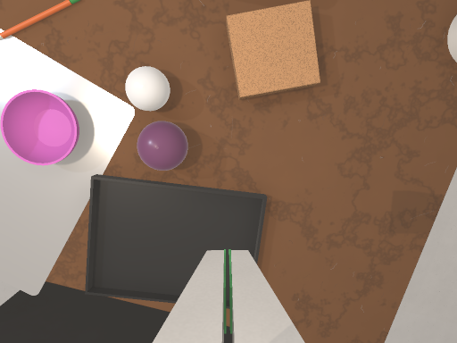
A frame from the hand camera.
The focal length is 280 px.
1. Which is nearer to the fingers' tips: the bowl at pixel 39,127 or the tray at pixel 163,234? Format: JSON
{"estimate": "tray"}
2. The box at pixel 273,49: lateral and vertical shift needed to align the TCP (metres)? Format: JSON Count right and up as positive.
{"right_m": 0.060, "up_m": 0.146}
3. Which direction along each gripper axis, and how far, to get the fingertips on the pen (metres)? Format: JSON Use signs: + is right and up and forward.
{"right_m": -0.254, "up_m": 0.191, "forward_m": 0.315}
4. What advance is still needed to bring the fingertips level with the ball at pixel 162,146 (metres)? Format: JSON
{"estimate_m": 0.258}
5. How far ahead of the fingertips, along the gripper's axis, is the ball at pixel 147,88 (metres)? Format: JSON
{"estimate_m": 0.268}
